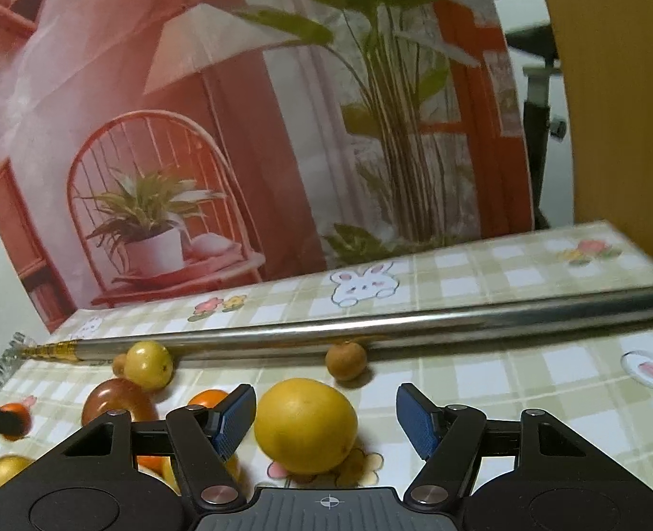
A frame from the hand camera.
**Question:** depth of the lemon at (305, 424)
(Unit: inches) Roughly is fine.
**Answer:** About 7 in

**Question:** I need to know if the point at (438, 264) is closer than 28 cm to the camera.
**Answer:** Nope

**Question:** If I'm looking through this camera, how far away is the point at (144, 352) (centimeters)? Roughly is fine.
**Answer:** About 29 cm

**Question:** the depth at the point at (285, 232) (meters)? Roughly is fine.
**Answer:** About 0.65 m

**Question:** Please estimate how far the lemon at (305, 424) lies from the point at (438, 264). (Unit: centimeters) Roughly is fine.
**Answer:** About 27 cm

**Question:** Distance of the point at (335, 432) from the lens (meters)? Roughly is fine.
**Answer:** About 0.17 m

